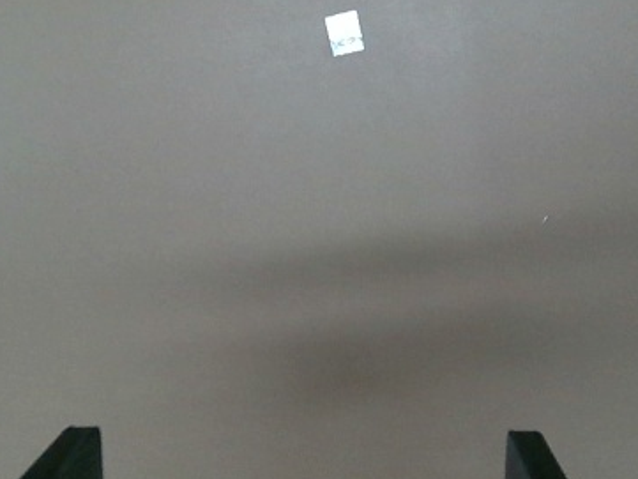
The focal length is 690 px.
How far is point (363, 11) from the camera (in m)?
0.513
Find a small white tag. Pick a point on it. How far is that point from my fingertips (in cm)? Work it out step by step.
Where the fingertips would meet: pixel (307, 443), depth ≈ 16.4 cm
Small white tag: pixel (345, 30), depth ≈ 51.5 cm
Forward = object depth - fingertip depth = 51.5 - 16.4 = 35.1 cm
Right of the fingertips ≈ 0.7 cm
Down from the fingertips ≈ -17.8 cm
Straight-line distance = √(forward² + right² + down²) = √(35.1² + 0.7² + (-17.8)²) = 39.4 cm
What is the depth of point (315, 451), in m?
0.554
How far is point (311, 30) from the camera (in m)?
0.517
